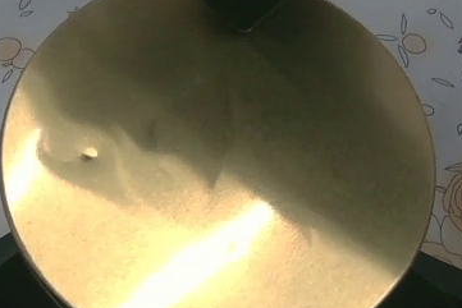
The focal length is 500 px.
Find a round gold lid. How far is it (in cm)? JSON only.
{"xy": [218, 188], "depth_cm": 8.7}
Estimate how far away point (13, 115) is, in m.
0.09
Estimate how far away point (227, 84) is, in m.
0.09
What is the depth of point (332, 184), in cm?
8.9
